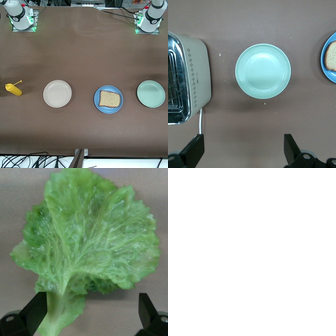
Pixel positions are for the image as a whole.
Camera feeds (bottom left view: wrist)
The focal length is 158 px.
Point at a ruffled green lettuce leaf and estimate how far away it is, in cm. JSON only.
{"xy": [89, 248], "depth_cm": 12.7}
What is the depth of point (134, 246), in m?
0.134
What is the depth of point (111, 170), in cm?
12.4
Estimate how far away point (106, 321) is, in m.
0.184
